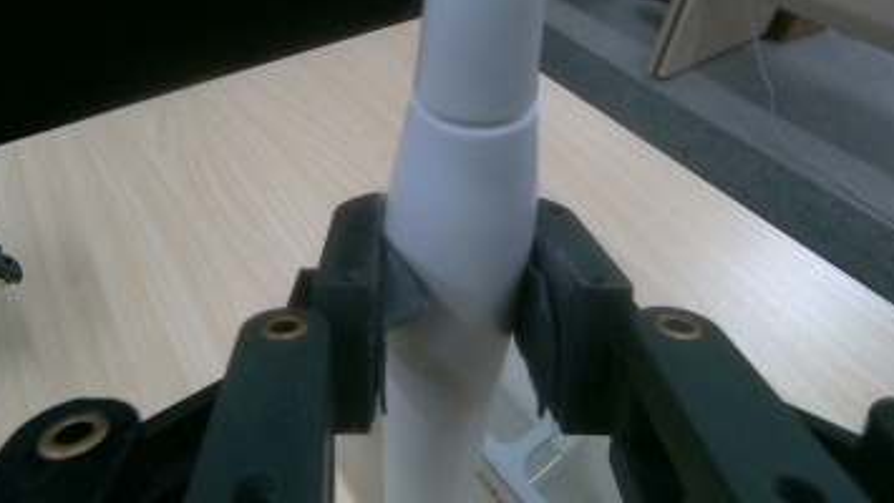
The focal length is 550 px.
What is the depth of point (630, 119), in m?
1.647
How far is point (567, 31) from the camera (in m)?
2.002
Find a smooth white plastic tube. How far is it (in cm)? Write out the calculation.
Position in the image: (462, 194)
Endpoints: (389, 196), (535, 205)
Apparent size = √((535 - 389)² + (205 - 196)²) = 146 px
Real size ≈ 2.3 cm
Depth = focal length · real size / apparent size = 550 · 2.3 / 146 = 8.7 cm
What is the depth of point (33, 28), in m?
0.561
